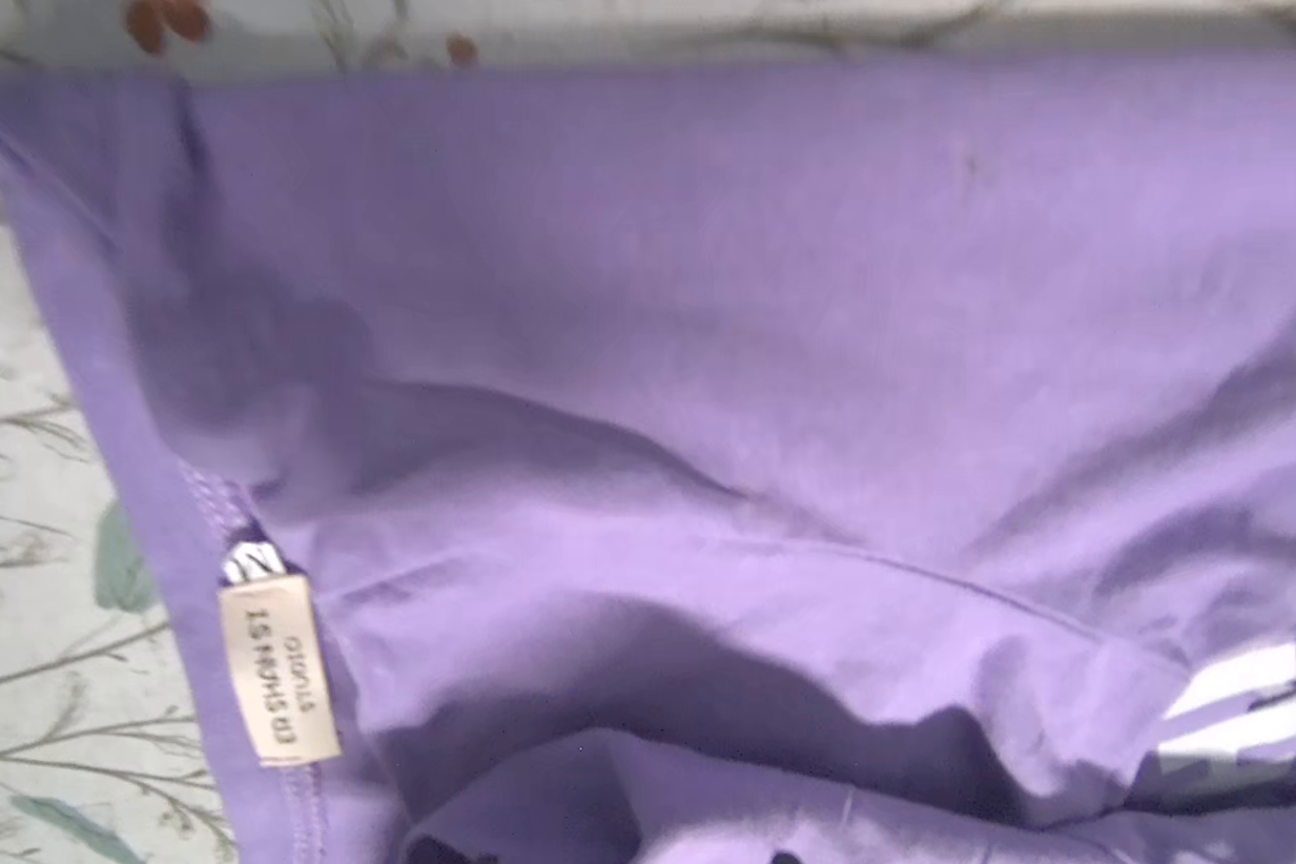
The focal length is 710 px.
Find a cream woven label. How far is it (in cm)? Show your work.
Pixel: (269, 614)
Opposite edges: (259, 581), (295, 765)
Span in the image = √((295 − 259)² + (765 − 581)²) = 187 px
Real span ≈ 3.9 cm
Depth = focal length × real span ÷ span in the image = 710 × 3.9 ÷ 187 = 14.8 cm
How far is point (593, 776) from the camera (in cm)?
14.1
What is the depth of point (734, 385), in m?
0.13
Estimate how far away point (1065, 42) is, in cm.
12.1
